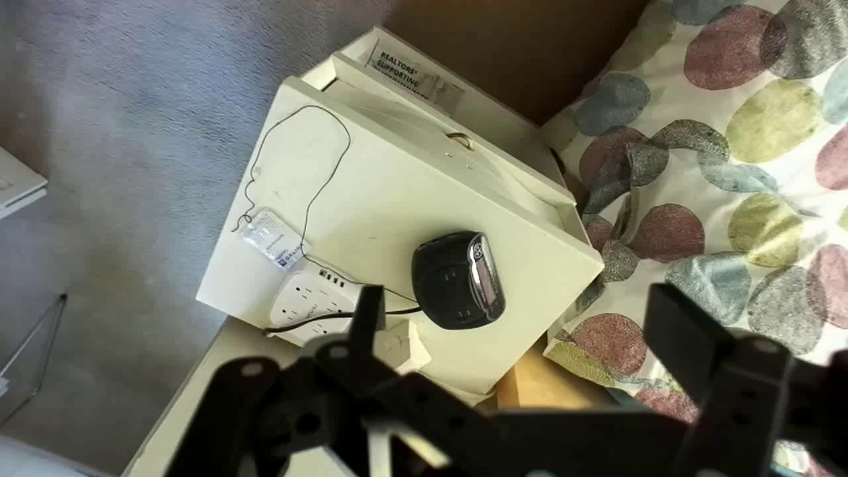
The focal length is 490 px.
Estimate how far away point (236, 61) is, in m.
1.22
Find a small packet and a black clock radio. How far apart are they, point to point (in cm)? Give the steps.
Small packet: pixel (269, 234), depth ~ 64.1 cm
Black clock radio: pixel (458, 289), depth ~ 60.5 cm
Gap across the image ~ 25.6 cm
Depth gap = 64.1 - 60.5 = 3.6 cm
Distance = sqrt(gap across the image**2 + depth gap**2) = sqrt(25.6**2 + 3.6**2) = 25.9 cm
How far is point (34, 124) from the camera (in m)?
1.35
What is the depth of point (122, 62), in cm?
124.5
